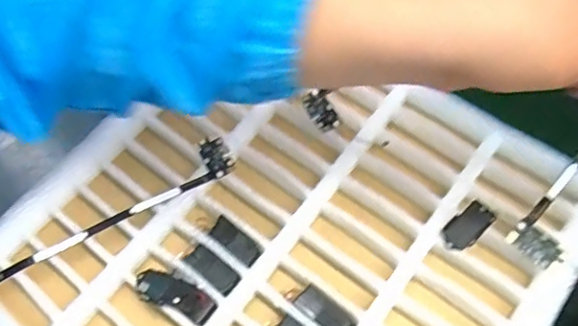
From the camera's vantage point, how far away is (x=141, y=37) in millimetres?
251

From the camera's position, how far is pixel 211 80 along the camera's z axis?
10.35 inches

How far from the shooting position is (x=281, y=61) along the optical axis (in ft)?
0.841

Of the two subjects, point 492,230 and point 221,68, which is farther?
point 492,230

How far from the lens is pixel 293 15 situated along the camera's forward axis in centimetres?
24.4

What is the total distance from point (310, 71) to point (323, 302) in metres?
0.175

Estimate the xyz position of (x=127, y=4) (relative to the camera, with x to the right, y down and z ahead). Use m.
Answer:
(-0.073, -0.071, 0.239)

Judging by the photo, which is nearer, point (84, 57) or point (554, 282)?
point (84, 57)

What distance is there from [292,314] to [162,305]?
8.6 cm

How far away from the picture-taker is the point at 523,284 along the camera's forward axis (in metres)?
0.384

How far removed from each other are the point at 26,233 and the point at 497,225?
336mm

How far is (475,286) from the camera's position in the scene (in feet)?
1.263

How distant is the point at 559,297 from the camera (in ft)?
1.214

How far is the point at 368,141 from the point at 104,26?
0.238 metres

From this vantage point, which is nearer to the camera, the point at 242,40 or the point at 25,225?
the point at 242,40

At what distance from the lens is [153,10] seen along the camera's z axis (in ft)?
0.790

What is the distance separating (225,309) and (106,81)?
17.5cm

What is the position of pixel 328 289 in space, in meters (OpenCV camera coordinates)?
(0.026, 0.085, 0.375)

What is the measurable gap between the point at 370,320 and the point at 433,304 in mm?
48

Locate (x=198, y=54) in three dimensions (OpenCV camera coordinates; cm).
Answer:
(-4.3, -5.2, 25.5)

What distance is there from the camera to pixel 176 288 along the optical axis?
35.9cm
